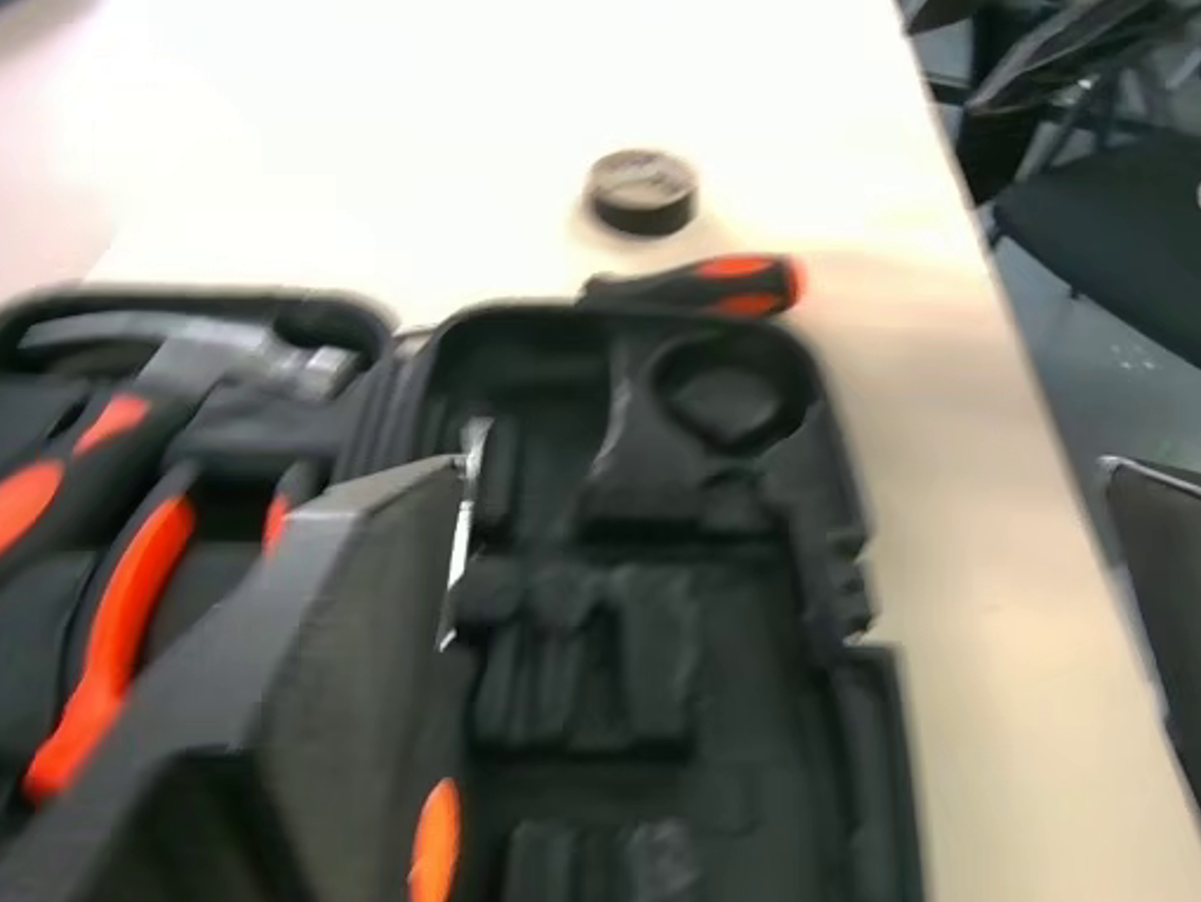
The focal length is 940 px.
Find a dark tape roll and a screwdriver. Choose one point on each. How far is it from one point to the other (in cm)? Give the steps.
Dark tape roll: pixel (644, 191), depth ≈ 43.6 cm
Screwdriver: pixel (742, 283), depth ≈ 38.0 cm
Difference across the image ≈ 6.9 cm
Depth difference = 43.6 - 38.0 = 5.6 cm
Straight-line distance = √(difference across the image² + depth difference²) = √(6.9² + 5.6²) = 8.9 cm
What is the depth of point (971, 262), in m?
0.436
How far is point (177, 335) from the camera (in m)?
0.318
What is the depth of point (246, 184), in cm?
43.7
